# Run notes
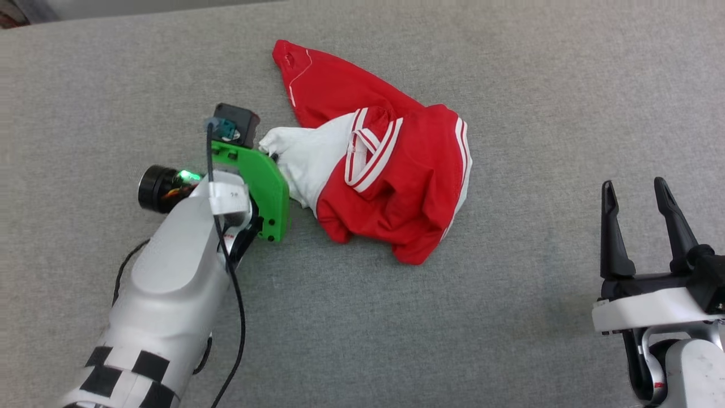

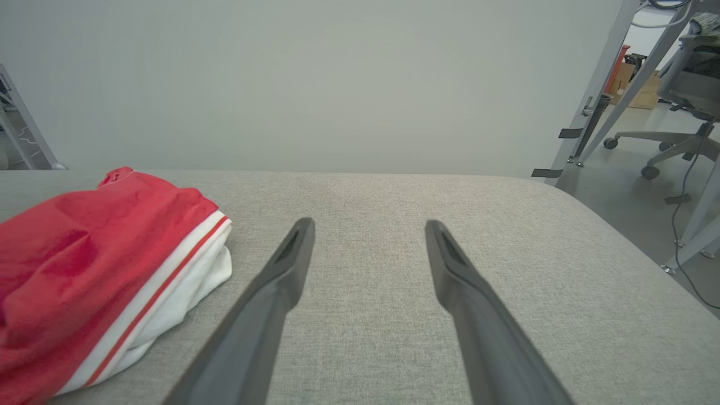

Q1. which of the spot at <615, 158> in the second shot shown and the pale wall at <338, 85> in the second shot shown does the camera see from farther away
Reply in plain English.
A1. The spot at <615, 158> in the second shot shown, I'd say.

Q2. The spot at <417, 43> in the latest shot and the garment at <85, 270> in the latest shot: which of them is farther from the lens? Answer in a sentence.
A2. The more distant is the spot at <417, 43> in the latest shot.

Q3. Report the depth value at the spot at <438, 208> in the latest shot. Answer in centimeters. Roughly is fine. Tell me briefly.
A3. Close to 31cm.

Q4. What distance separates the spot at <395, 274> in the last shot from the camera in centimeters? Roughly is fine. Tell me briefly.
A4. About 22cm.

